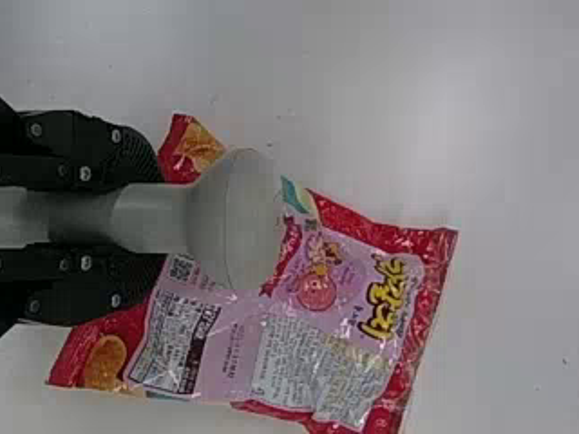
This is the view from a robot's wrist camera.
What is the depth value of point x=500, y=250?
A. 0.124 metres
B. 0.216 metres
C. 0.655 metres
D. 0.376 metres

D. 0.376 metres

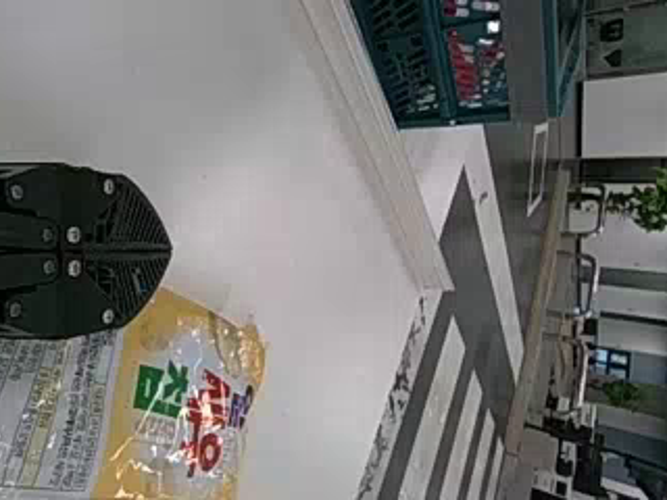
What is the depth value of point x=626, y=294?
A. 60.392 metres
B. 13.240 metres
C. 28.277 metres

B. 13.240 metres

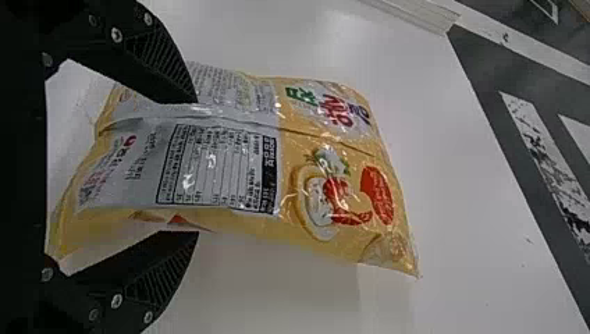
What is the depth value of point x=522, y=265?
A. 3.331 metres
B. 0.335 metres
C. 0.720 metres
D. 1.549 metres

B. 0.335 metres

